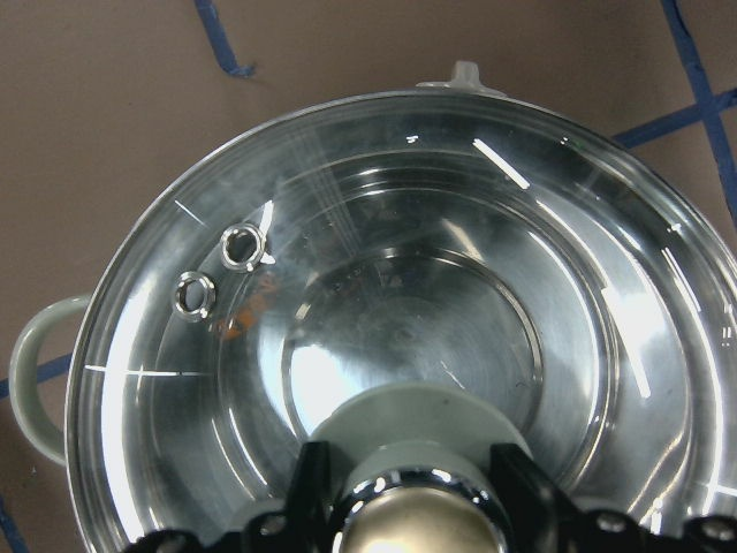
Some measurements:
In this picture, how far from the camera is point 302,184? Point 302,184 sits about 19.8 cm away.
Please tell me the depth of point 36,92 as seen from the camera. The depth is 30.1 cm.
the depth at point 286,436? Looks like 24.9 cm.
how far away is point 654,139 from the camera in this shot 29.8 cm.
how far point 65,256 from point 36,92 They're about 9.4 cm apart.
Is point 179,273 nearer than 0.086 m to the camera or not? no
